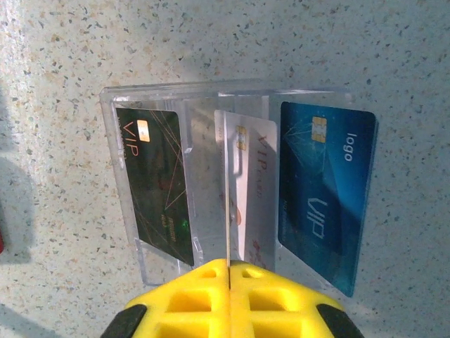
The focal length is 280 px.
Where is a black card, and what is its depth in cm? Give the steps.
Pixel: (156, 183)
Edges: (145, 109), (173, 256)
Apparent size = √((173 - 145)² + (256 - 109)²) = 150 px
Actual size ≈ 8.5 cm
Distance from the camera = focal length × actual size / apparent size = 280 × 8.5 / 150 = 15.9 cm
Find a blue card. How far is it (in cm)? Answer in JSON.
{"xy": [325, 191], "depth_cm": 12.8}
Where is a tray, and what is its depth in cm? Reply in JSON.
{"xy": [113, 141], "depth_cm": 16.9}
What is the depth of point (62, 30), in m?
0.146
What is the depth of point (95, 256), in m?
0.196
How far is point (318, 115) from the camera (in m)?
0.122
